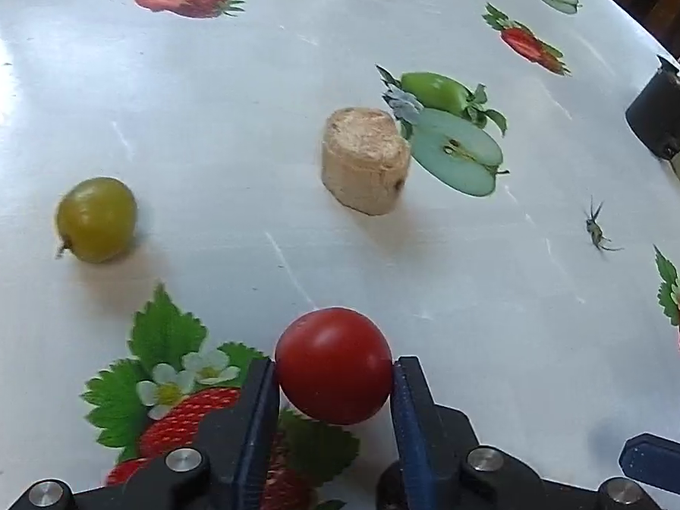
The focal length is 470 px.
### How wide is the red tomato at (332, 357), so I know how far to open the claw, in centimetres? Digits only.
3.0

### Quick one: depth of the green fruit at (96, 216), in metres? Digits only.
0.127

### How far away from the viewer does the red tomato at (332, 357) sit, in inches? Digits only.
4.5

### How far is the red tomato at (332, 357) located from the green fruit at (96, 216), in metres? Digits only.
0.080

